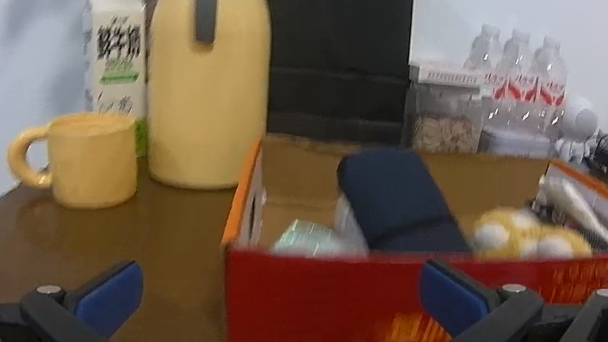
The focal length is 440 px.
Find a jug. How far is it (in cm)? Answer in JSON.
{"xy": [211, 28], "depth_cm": 40.4}
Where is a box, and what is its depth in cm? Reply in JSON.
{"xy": [285, 304], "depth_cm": 20.7}
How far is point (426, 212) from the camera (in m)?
0.266
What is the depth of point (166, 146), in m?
0.460
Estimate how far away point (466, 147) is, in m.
0.575
